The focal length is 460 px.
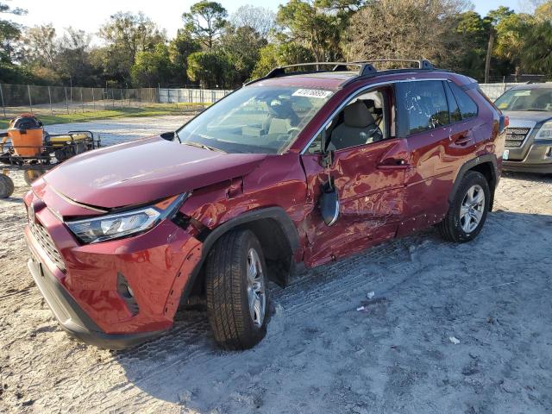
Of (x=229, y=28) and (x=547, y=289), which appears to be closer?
(x=547, y=289)

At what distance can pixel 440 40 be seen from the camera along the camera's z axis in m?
37.7

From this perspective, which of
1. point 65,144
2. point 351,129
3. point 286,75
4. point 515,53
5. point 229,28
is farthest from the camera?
point 229,28

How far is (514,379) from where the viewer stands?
2.96m

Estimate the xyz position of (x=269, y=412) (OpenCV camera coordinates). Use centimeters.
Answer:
(-4, 119, 267)

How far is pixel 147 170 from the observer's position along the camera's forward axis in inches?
120

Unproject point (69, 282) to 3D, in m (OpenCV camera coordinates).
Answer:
(-1.19, 0.43, 2.64)

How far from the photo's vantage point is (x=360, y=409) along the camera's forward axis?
2701 mm

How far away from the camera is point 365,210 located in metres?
3.86

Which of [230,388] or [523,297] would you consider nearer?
[230,388]

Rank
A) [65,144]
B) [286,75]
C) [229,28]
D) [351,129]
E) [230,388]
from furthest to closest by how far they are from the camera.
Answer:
1. [229,28]
2. [65,144]
3. [286,75]
4. [351,129]
5. [230,388]

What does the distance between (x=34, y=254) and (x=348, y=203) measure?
7.59ft

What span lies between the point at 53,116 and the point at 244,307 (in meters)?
32.9

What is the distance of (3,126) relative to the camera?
79.2 feet

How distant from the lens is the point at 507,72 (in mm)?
50969

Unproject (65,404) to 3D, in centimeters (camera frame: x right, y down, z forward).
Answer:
(-125, 118, 274)

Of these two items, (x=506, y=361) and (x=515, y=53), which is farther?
(x=515, y=53)

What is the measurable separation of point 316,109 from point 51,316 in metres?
2.68

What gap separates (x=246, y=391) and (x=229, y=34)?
75.1m

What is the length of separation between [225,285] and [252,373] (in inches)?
24.3

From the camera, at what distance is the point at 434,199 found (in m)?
4.57

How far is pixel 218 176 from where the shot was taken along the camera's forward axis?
290cm

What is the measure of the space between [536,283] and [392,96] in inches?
86.5
